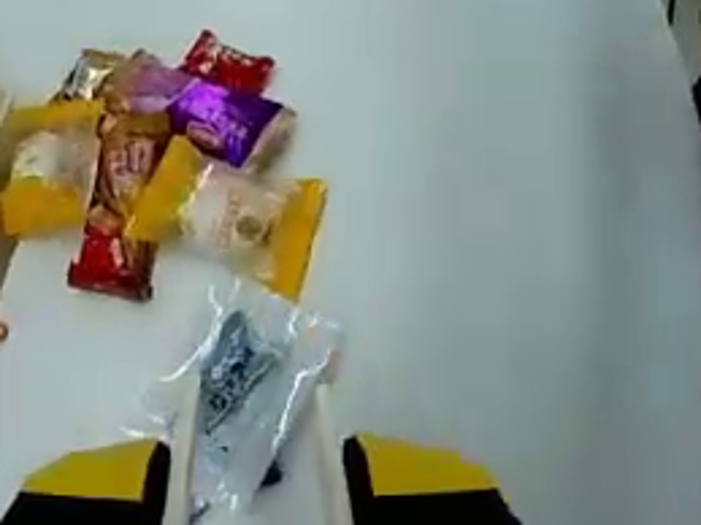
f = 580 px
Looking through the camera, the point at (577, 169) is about 25.6 centimetres away.
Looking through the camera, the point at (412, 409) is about 21.4 centimetres away.
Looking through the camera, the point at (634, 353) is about 22.7 centimetres away.
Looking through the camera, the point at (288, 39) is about 27.1 centimetres away.
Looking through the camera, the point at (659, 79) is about 28.2 centimetres away.
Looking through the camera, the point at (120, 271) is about 21.1 centimetres away.
